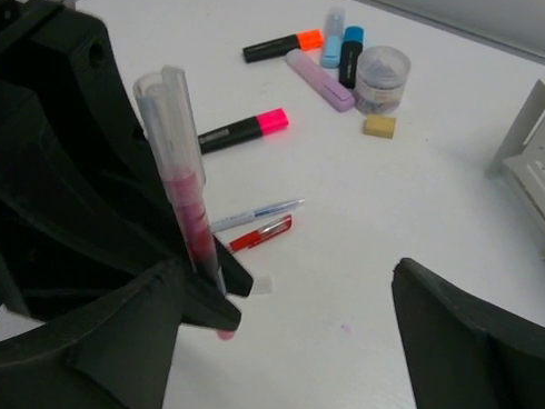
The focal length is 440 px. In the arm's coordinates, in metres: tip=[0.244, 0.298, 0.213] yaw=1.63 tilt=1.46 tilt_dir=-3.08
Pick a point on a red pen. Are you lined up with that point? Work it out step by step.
Red pen: pixel (268, 231)
Where the gripper would land if lowered vertically: (300, 403)
Gap right in the image ≈ -0.027 m
Gap up in the image ≈ 0.151 m
Image right, in the arm's axes = (cos(yaw), sin(yaw)) = (cos(1.63), sin(1.63)) = (-0.059, 0.998)
Image up, in the arm's axes = (-sin(yaw), cos(yaw)) = (-0.998, -0.059)
Move = gap right × image right + gap up × image up = -0.027 × (-0.059, 0.998) + 0.151 × (-0.998, -0.059) = (-0.149, -0.036) m
Target = tip + move = (0.244, 0.298) + (-0.149, -0.036) = (0.095, 0.262) m
Distance to move = √((-0.149)² + (-0.036)²) = 0.153 m
Lined up (within 0.02 m)? 0.153 ≥ 0.02, so no
